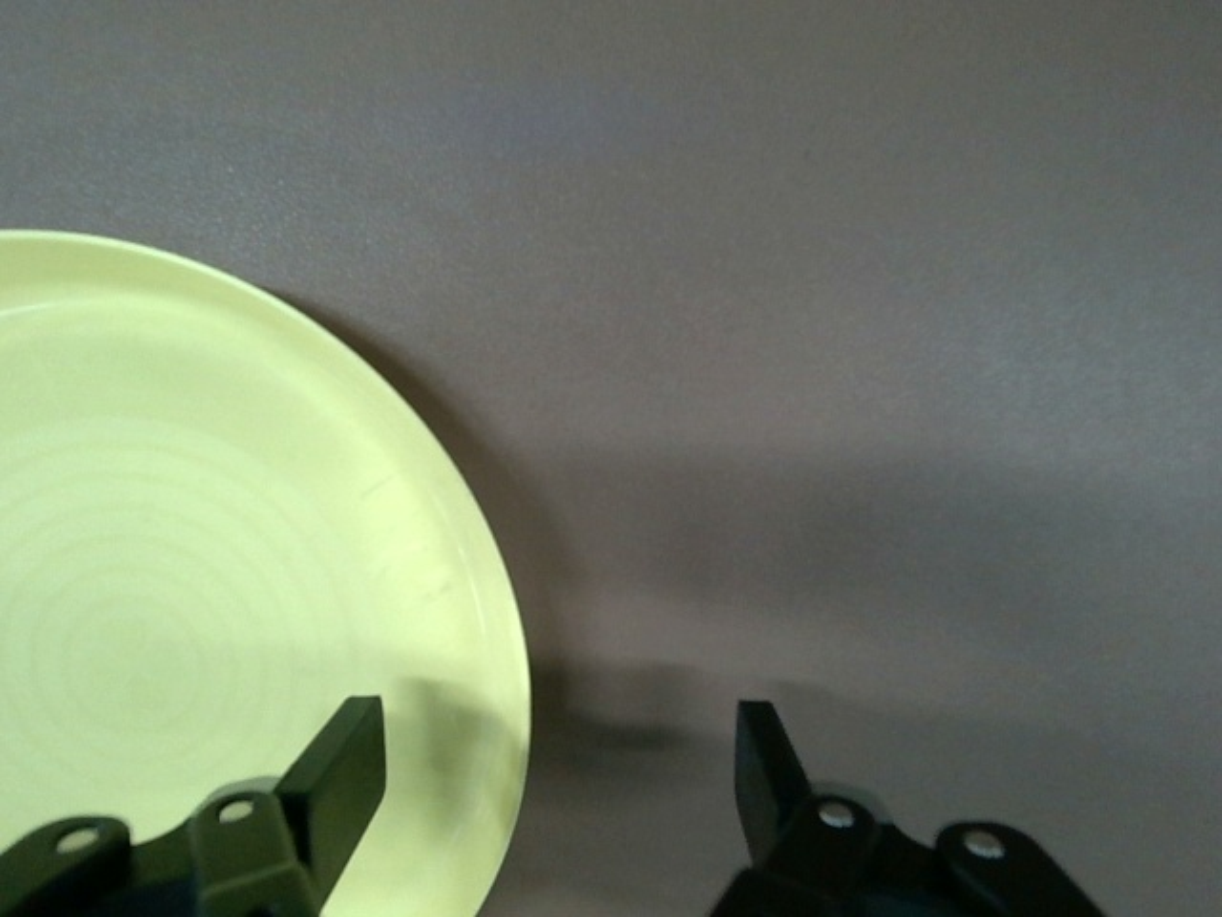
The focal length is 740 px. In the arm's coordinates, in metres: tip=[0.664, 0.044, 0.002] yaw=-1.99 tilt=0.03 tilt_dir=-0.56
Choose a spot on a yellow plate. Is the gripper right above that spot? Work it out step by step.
Yellow plate: pixel (243, 543)
Going straight down, the gripper lands at: (568, 719)
Offset right in the image ≈ -0.068 m
Offset up in the image ≈ 0.043 m
Image right, in the arm's axes = (cos(yaw), sin(yaw)) = (cos(-1.99), sin(-1.99)) = (-0.407, -0.913)
Image up, in the arm's axes = (-sin(yaw), cos(yaw)) = (0.913, -0.407)
Move = offset right · image right + offset up · image up = -0.068 · (-0.407, -0.913) + 0.043 · (0.913, -0.407) = (0.067, 0.045) m
New position = tip + move = (0.664, 0.044) + (0.067, 0.045) = (0.731, 0.089) m
Length of the move = √(0.067² + 0.045²) = 0.081 m
Lined up (within 0.02 m)? 0.081 ≥ 0.02, so no
